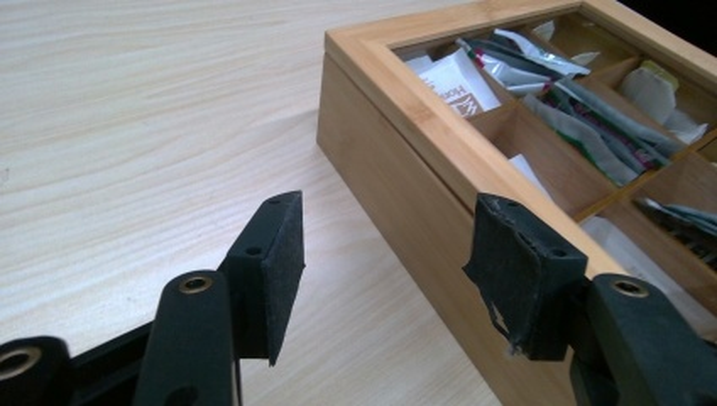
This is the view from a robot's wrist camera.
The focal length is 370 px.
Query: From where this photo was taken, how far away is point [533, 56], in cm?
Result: 22.8 centimetres
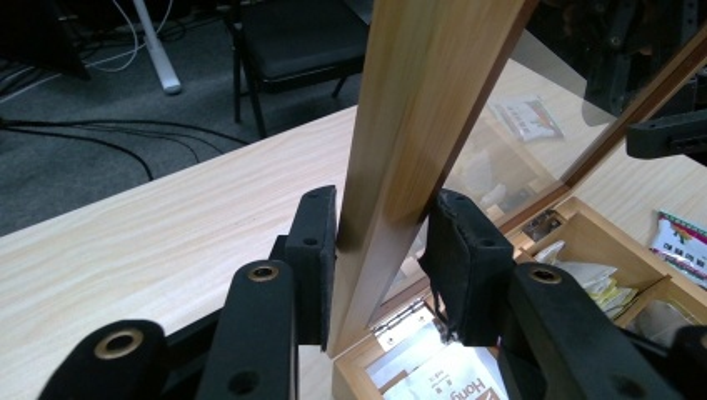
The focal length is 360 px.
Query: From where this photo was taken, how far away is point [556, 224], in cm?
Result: 26.9 centimetres
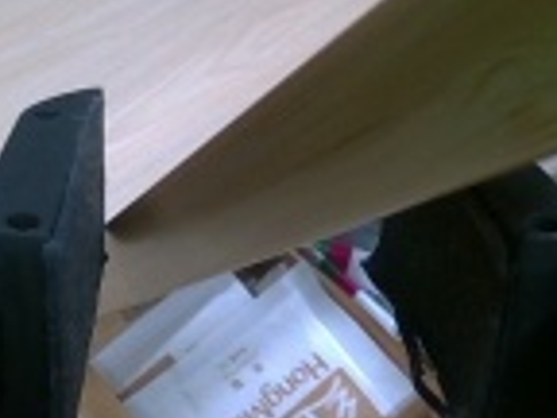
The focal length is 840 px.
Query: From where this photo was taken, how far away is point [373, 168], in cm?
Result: 7.3 centimetres
